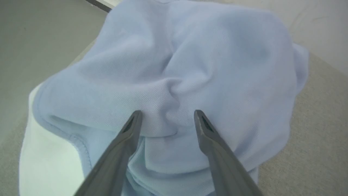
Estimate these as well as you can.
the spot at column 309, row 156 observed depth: 15.9 centimetres.
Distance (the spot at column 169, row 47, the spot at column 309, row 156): 22.0 centimetres.
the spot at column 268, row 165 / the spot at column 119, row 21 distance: 23.8 centimetres.
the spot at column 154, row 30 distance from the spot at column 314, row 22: 37.7 centimetres.
